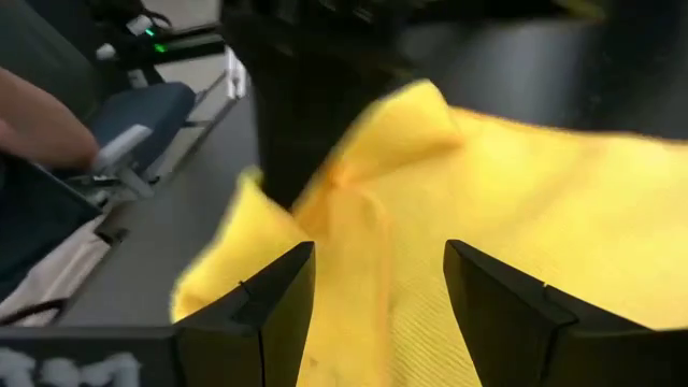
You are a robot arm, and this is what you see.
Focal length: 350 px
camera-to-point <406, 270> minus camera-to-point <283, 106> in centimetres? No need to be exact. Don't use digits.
Four centimetres.

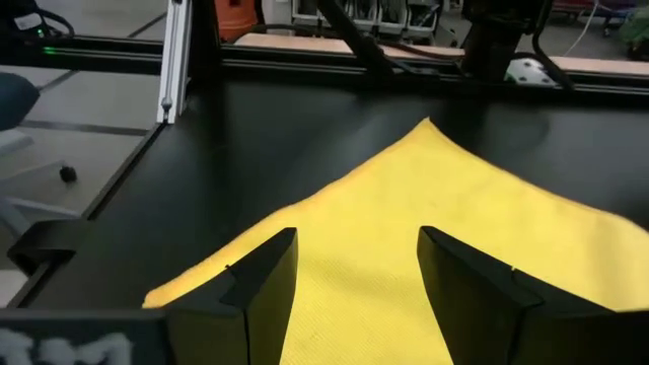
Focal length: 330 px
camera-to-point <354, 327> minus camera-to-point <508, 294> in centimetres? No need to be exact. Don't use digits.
Twelve centimetres.

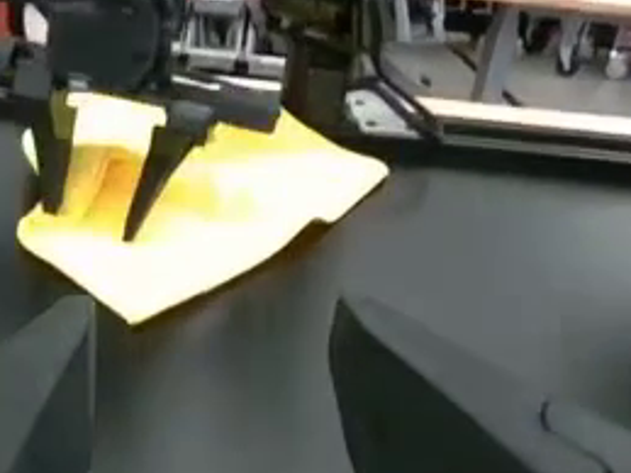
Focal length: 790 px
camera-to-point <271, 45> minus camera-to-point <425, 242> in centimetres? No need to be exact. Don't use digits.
Thirteen centimetres.

